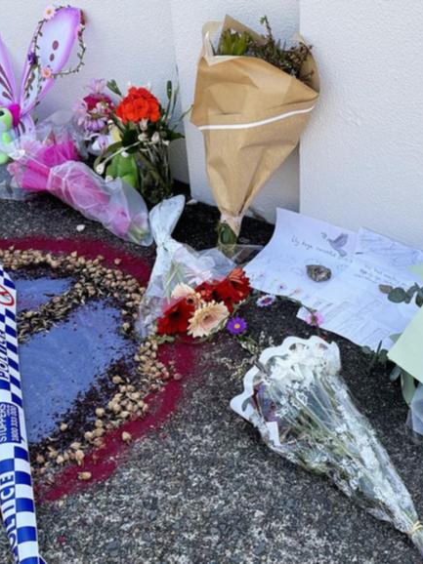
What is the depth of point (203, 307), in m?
2.379
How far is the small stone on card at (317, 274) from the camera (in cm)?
261.5
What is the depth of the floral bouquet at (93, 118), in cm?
308.8
